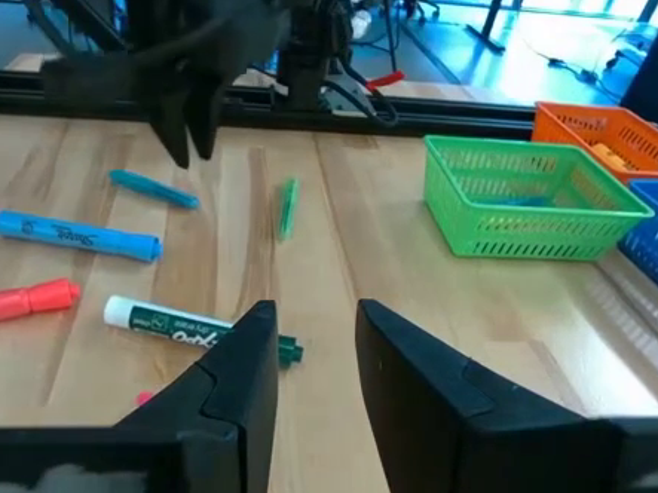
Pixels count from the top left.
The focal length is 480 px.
Prompt: what is distance of the dark green cap at (290,352) to the camera
Measure in centimetres. Return JSON.
Response: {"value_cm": 28}

Prompt: Which is closer: point (239,186), point (167,24)? Return JSON.
Response: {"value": "point (167,24)"}

Prompt: So how far away from us is point (60,343) in this picture? Measure in centimetres. Return JSON.
Response: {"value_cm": 27}

Prompt: Which of point (97,248) and point (33,296) is the camera farther from? Return JSON.
Response: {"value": "point (97,248)"}

Prompt: How far would I have to move to get from the dark green cap at (290,352) to point (167,24) in a straight line? Measure in centimetres. Return JSON.
Response: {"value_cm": 21}

Prompt: Q: distance between point (239,186) and point (129,30)? Measure in centimetres. Return JSON.
Response: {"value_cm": 16}

